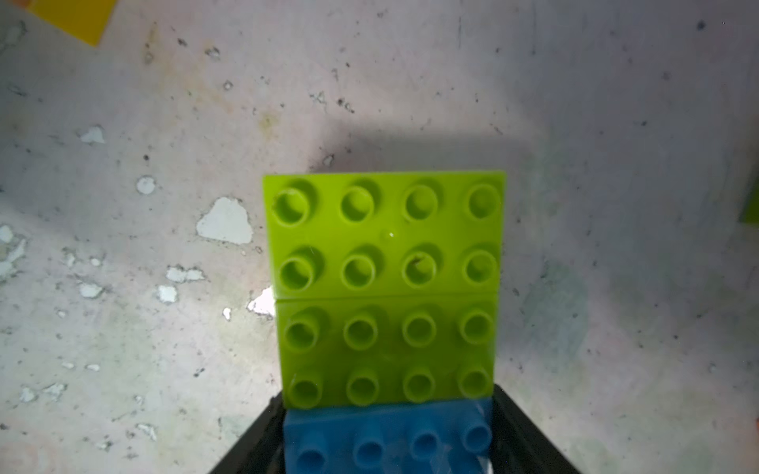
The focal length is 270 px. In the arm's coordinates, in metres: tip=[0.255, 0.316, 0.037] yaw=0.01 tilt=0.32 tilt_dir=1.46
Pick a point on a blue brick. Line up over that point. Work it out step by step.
Blue brick: at (428, 438)
Where the gripper would land: (384, 396)
Error right in the picture: about 0.012 m
Error up in the picture: about 0.000 m
Picture right, in the arm's axes = (cos(yaw), sin(yaw)) = (cos(0.01), sin(0.01)) = (1.000, 0.010)
Picture up, in the arm's axes = (-sin(yaw), cos(yaw)) = (-0.010, 1.000)
Move = error right * picture right + error up * picture up = 0.012 * (1.000, 0.010) + 0.000 * (-0.010, 1.000) = (0.012, 0.000) m
Target = tip + move = (0.255, 0.316) + (0.012, 0.000) = (0.267, 0.316) m
Distance to move = sqrt(0.012^2 + 0.000^2) = 0.012 m
Lined up already (within 0.02 m)? 0.012 < 0.02, so yes
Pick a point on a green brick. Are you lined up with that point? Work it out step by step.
Green brick: at (333, 374)
Where the gripper would land: (384, 396)
Error right in the picture: about -0.016 m
Error up in the picture: about 0.018 m
Picture right, in the arm's axes = (cos(yaw), sin(yaw)) = (cos(0.01), sin(0.01)) = (1.000, 0.010)
Picture up, in the arm's axes = (-sin(yaw), cos(yaw)) = (-0.010, 1.000)
Move = error right * picture right + error up * picture up = -0.016 * (1.000, 0.010) + 0.018 * (-0.010, 1.000) = (-0.016, 0.018) m
Target = tip + move = (0.255, 0.316) + (-0.016, 0.018) = (0.239, 0.334) m
Distance to move = sqrt((-0.016)^2 + 0.018^2) = 0.024 m
Lined up (within 0.02 m)? 0.024 >= 0.02, so no
